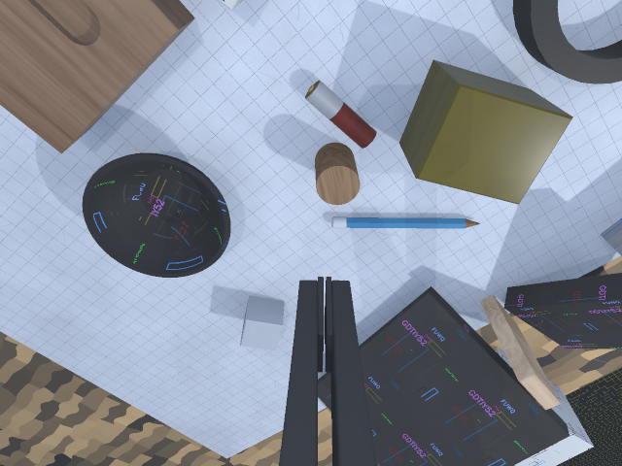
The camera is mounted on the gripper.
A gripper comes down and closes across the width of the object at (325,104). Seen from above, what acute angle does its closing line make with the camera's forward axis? 41°.
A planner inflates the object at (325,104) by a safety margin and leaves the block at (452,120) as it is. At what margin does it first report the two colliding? 19 mm.
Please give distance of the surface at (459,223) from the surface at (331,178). 114 mm.
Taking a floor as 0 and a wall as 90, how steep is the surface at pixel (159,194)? 0°.
